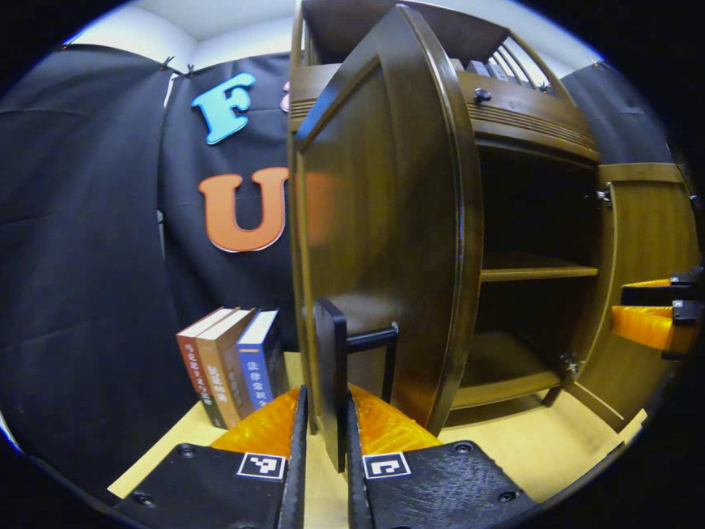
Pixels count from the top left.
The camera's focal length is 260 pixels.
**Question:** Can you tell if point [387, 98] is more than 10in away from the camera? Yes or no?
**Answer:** No

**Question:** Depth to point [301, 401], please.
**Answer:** 116mm

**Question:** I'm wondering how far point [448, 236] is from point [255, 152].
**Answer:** 758mm

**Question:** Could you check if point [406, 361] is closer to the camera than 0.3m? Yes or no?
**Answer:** Yes

